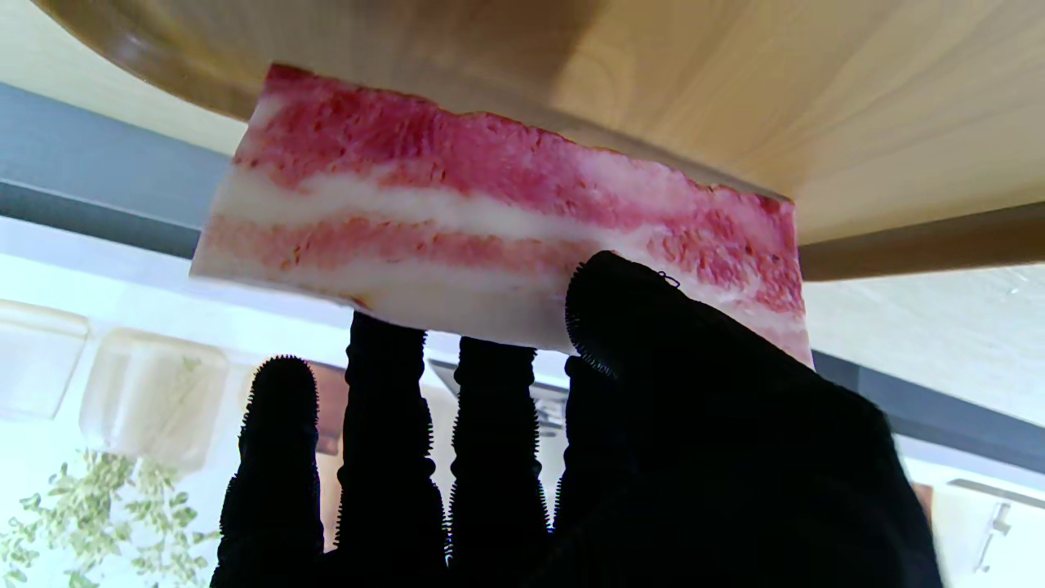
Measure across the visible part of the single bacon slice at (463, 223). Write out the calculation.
Physical size ≈ 14.7 cm
Edges: (229, 168), (804, 305)
Apparent size = sqrt((804 - 229)^2 + (305 - 168)^2) = 591 px
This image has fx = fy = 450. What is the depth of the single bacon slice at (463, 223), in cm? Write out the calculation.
Depth = focal length * physical size / apparent size = 450 * 14.7 / 591 = 11.2 cm
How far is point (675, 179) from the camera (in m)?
0.116
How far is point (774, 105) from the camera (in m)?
0.095
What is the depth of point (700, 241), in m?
0.115
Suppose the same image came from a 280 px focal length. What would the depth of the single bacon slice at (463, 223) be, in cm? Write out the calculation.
Depth = focal length * physical size / apparent size = 280 * 14.7 / 591 = 7.0 cm
